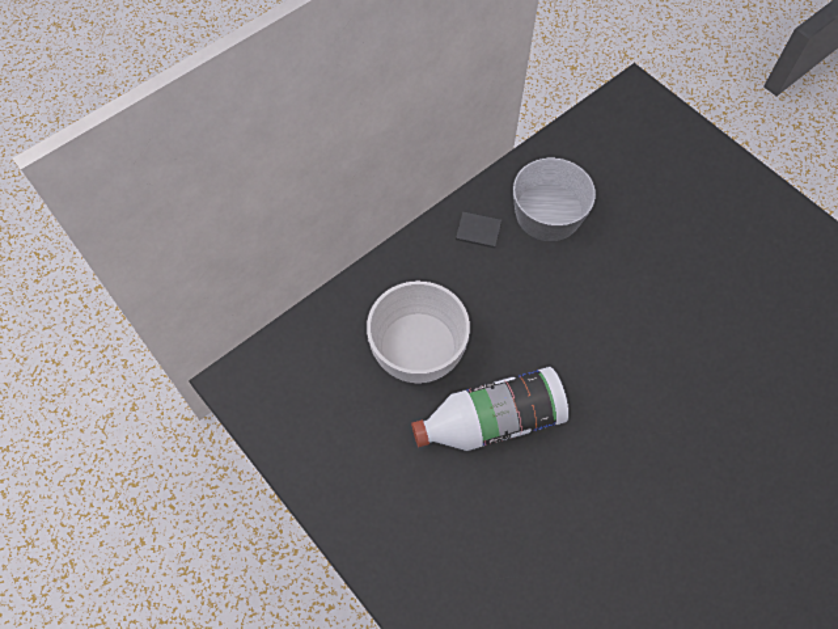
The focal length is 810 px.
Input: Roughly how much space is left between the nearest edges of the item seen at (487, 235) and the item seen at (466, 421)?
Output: 20 centimeters
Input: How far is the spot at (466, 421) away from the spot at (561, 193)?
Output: 40 centimeters
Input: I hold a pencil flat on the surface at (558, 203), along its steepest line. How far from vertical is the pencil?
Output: 90 degrees
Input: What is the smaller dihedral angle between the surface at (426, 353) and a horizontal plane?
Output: 0 degrees
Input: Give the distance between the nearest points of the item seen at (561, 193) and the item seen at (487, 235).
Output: 2 centimeters
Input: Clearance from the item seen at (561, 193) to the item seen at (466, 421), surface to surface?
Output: 20 centimeters
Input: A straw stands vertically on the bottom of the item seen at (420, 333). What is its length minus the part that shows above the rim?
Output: 6 centimeters
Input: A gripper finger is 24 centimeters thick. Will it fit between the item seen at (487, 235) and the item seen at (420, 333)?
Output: No
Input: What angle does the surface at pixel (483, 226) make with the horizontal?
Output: 0 degrees
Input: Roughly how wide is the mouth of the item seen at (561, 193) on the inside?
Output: 11 centimeters
